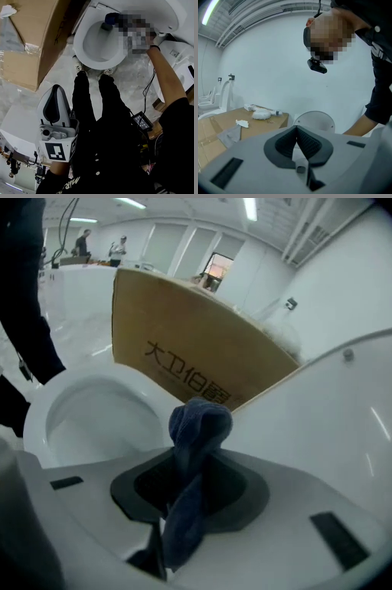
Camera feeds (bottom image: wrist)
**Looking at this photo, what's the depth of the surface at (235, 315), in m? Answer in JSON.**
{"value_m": 0.223}

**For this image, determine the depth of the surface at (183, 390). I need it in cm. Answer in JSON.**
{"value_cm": 44.2}

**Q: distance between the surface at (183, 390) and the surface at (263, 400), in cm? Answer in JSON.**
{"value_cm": 30.1}

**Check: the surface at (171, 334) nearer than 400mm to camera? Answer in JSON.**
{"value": true}

